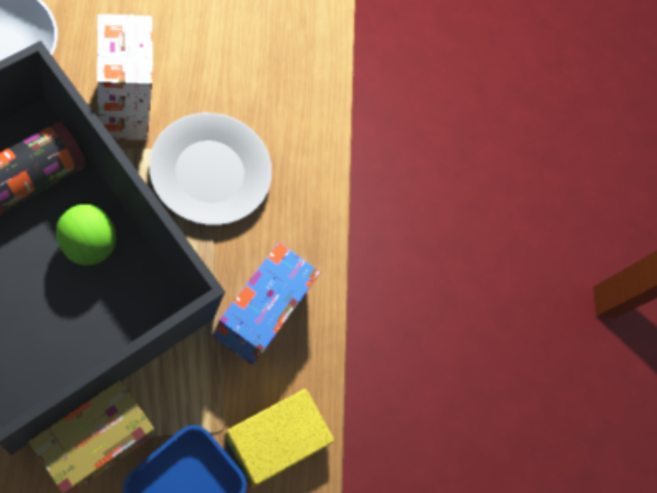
Determine whether the surface at column 495, row 12 is located at a distance greater than 540 cm from the camera. Answer in JSON.
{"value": false}
Which one is farther, camera-wise: the surface at column 503, row 257 or the bottle at column 10, row 177? Answer in JSON.
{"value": "surface at column 503, row 257"}
Say the depth of the sponge at column 278, row 437. I need it in centimetres. Answer in JSON.
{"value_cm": 102.5}
Can you tell if the surface at column 7, row 191 is closer to the camera than the surface at column 414, row 52? Answer in JSON.
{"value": true}
What's the depth to the box at column 124, row 75? I need it in centimetres. Answer in JSON.
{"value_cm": 101.8}
What depth would a depth sensor at the camera report for the plate at column 211, row 167? I need it in centimetres. Answer in JSON.
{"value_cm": 116.1}
Compared with the surface at column 161, row 492, is the surface at column 182, row 153 farther from the camera? Answer in JSON.
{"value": true}
The surface at column 129, row 131 is how far from the camera? I need it in centimetres. Answer in JSON.
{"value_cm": 113.1}
